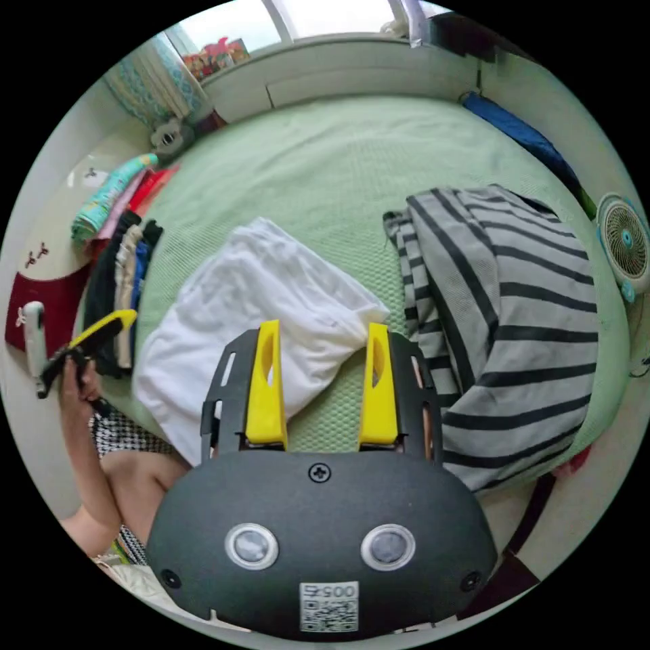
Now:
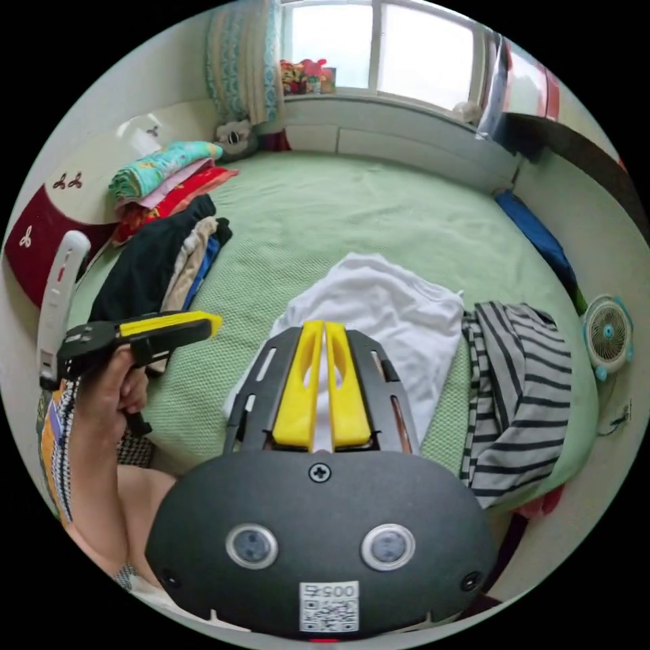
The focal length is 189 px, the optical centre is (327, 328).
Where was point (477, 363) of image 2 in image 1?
[410, 278]
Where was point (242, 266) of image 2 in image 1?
[169, 254]
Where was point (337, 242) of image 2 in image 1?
[244, 194]
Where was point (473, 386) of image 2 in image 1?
[409, 315]
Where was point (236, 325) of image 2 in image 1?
[165, 308]
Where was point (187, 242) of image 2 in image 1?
[119, 256]
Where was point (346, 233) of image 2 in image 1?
[254, 181]
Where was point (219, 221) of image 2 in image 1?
[146, 225]
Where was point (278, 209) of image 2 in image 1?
[201, 187]
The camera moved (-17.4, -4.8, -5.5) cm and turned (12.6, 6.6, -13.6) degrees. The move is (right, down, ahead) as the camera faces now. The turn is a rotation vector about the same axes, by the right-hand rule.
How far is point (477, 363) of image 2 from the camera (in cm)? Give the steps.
Match in image 1: (410, 278)
Lens distortion: too large to triangulate
Depth by eye ≈ 24.9 cm
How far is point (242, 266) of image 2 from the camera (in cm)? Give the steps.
Match in image 1: (169, 254)
Lens distortion: too large to triangulate
Depth by eye ≈ 37.9 cm
